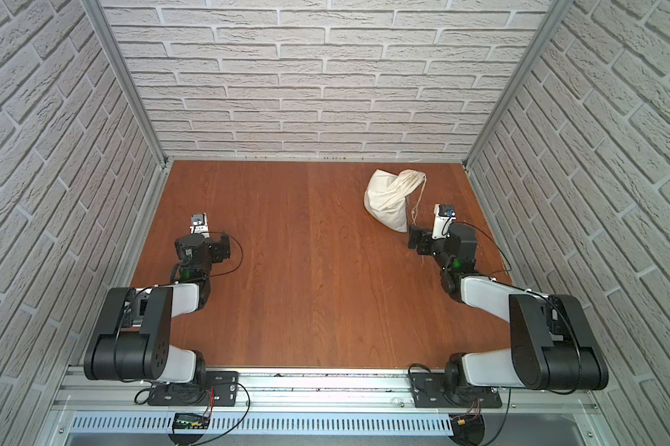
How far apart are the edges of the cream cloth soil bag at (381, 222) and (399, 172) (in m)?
0.163
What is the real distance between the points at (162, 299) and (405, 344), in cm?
63.3
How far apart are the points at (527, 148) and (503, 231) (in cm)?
28.5
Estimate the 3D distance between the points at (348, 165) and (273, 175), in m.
0.288
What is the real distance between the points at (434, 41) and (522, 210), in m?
0.569
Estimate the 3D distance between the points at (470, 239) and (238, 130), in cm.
81.7
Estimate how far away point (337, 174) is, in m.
1.194
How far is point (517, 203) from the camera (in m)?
1.002
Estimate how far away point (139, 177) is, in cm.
111.6
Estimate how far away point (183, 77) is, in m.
1.006
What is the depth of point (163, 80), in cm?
100.6
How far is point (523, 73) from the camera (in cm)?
95.3
